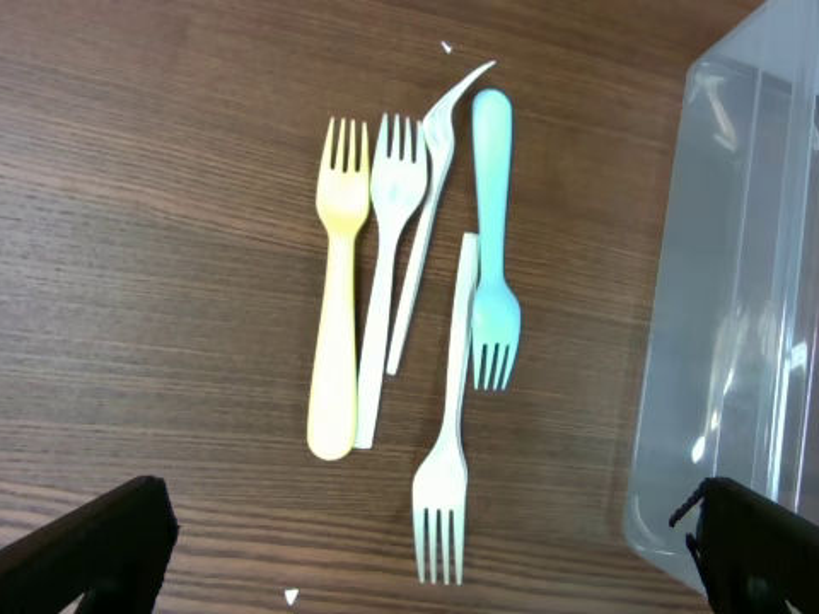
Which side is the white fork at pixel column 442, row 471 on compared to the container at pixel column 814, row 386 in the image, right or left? left
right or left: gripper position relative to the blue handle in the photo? left
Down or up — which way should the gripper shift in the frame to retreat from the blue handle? down
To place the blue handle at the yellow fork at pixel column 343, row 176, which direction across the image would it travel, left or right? left
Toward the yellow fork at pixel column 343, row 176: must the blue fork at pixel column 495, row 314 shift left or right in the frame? left
